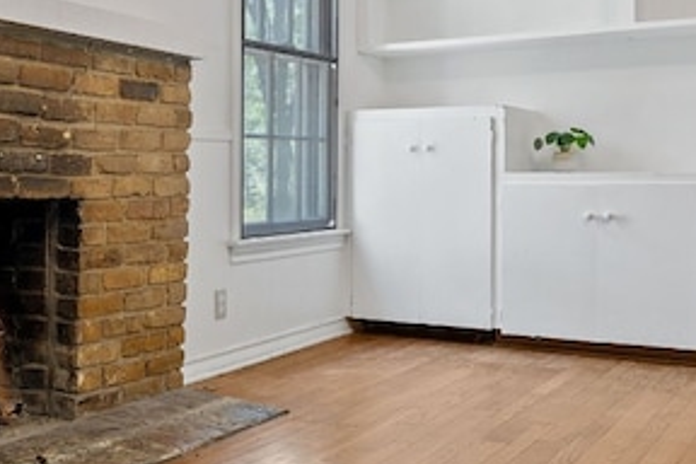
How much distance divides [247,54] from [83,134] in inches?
50.7

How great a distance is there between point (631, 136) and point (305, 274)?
170cm

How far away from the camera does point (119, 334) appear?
3.18 m

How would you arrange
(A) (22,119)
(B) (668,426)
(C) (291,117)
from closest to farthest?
(A) (22,119), (B) (668,426), (C) (291,117)

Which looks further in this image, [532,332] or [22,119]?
[532,332]

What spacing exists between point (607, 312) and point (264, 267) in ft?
5.03

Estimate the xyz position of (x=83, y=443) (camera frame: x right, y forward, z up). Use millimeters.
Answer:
(-743, 2732, -594)

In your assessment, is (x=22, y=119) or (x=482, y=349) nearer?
(x=22, y=119)

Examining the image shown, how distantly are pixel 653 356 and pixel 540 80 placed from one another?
1.44 m

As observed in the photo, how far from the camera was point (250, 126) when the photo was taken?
418 centimetres

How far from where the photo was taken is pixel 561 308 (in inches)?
182

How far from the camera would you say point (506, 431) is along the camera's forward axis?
316cm

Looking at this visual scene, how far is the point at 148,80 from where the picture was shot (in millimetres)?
3277

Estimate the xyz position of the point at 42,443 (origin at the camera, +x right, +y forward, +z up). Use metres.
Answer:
(-0.86, 2.72, -0.59)

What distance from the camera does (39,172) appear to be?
2.84m

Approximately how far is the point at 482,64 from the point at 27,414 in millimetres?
3075

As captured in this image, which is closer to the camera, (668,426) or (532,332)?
(668,426)

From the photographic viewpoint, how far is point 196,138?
3.73 meters

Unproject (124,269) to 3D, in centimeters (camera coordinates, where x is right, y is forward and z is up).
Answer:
(-74, 321, -12)

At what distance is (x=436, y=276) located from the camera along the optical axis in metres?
4.84

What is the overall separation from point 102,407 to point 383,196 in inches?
84.6

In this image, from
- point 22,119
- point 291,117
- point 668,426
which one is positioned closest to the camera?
point 22,119

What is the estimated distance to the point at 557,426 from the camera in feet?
10.6
